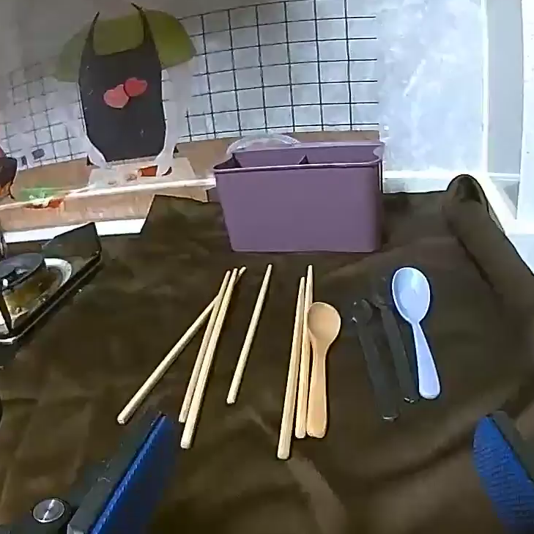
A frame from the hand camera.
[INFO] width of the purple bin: 18 centimeters.
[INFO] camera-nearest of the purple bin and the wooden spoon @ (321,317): The wooden spoon.
